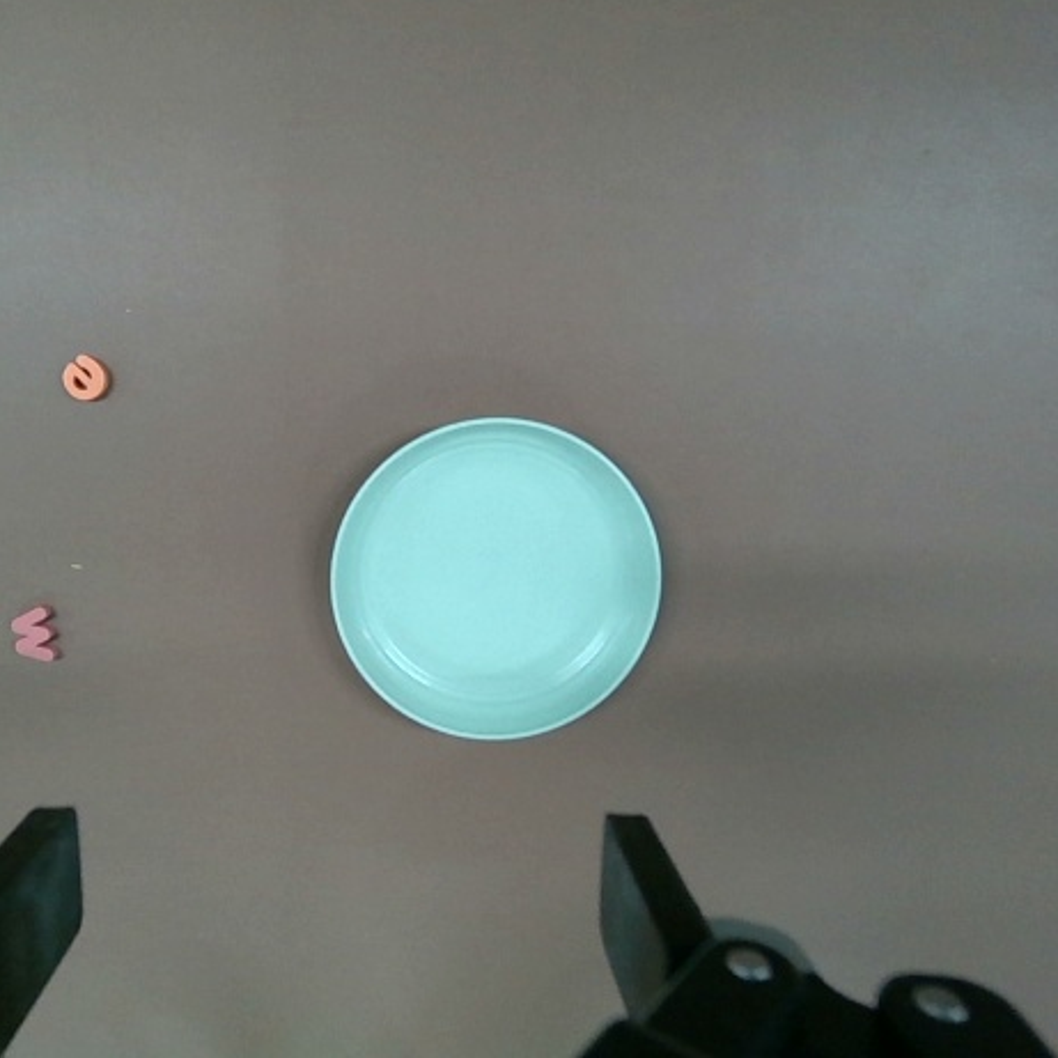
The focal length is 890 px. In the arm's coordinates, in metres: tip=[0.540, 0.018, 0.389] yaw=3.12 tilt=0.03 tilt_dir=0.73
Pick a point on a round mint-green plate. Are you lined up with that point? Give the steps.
Round mint-green plate: pixel (496, 579)
Where the gripper would land: (398, 522)
Error right in the picture ≈ 0.061 m
Error up in the picture ≈ -0.038 m
Picture right, in the arm's axes = (cos(yaw), sin(yaw)) = (cos(3.12), sin(3.12)) = (-1.000, 0.022)
Picture up, in the arm's axes = (-sin(yaw), cos(yaw)) = (-0.022, -1.000)
Move = error right × picture right + error up × picture up = 0.061 × (-1.000, 0.022) + (-0.038) × (-0.022, -1.000) = (-0.060, 0.039) m
Goal = tip + move = (0.540, 0.018) + (-0.060, 0.039) = (0.480, 0.057) m
Distance to move = √((-0.060)² + 0.039²) = 0.072 m
Lined up (within 0.02 m)? 0.072 ≥ 0.02, so no
